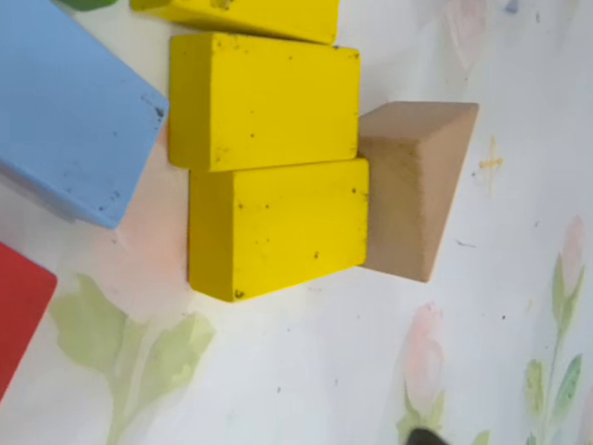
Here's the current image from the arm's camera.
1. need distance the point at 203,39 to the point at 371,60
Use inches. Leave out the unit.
3.7
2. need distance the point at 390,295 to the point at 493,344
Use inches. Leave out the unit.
4.3
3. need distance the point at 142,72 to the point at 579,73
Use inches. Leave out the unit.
12.7
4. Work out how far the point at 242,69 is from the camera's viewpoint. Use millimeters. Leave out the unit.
135
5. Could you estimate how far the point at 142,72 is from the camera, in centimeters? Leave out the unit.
12.8
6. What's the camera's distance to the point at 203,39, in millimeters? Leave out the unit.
127
